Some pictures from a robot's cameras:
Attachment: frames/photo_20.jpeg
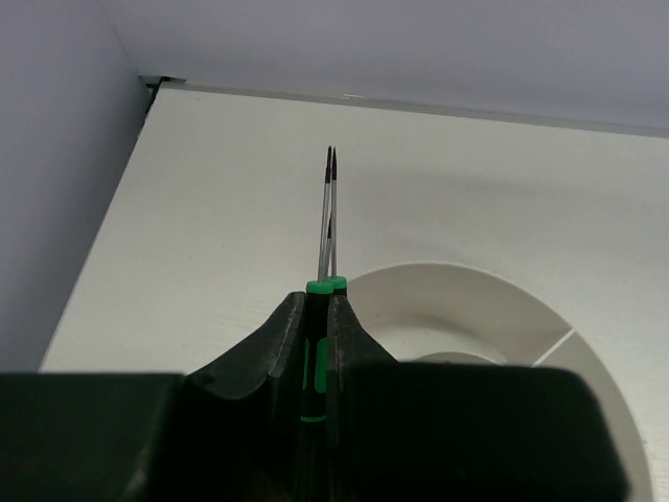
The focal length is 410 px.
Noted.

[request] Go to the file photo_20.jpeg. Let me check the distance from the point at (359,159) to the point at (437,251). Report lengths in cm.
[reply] 9.6
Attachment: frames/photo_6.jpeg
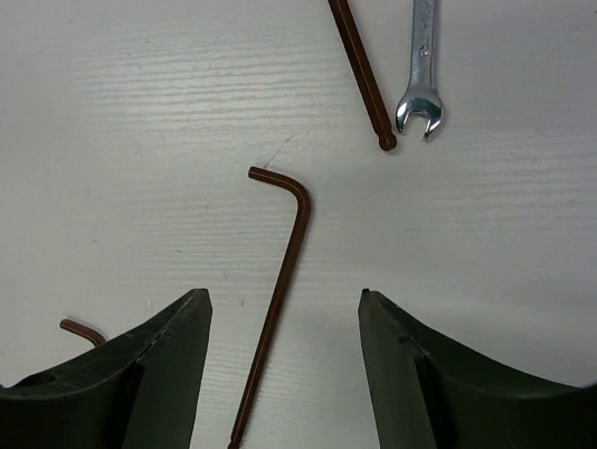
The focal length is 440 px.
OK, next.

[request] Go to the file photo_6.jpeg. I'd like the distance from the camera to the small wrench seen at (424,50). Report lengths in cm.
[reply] 19.4
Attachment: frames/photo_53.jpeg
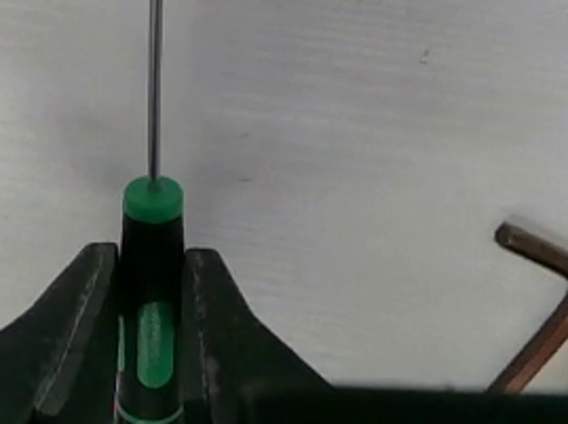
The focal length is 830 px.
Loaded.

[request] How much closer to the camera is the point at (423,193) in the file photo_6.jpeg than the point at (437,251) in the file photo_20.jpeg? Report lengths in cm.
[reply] 8.5
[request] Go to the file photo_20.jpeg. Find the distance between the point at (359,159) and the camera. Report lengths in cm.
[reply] 31.9
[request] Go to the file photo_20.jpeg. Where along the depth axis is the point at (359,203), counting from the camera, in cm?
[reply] 30.2
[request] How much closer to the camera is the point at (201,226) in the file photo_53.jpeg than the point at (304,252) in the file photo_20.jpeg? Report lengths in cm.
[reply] 10.6
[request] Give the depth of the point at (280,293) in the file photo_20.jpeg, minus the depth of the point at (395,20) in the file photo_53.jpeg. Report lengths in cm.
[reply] 10.9
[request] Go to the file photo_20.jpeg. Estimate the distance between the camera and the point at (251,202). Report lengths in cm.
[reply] 30.4
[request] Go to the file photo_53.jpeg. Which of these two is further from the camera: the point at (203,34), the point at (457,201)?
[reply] point at (457,201)
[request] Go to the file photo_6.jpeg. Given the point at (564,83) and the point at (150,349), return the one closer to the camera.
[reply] point at (150,349)
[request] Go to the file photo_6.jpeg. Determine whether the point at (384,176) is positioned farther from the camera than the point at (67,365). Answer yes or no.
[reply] Yes.
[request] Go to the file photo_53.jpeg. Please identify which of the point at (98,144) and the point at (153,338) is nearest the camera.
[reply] point at (153,338)
